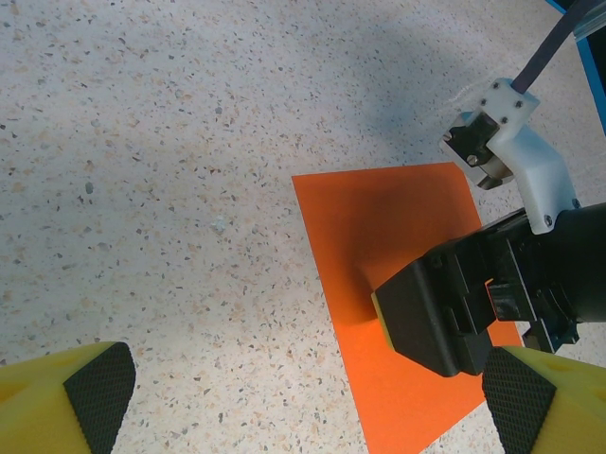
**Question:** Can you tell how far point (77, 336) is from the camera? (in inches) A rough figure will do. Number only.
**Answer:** 6

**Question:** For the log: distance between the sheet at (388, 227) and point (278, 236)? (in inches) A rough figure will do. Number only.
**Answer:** 4

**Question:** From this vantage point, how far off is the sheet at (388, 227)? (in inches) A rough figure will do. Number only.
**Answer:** 11

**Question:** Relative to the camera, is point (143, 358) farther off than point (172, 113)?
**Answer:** no

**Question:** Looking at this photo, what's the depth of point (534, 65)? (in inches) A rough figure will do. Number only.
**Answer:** 7

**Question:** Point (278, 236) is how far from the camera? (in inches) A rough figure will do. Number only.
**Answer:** 9

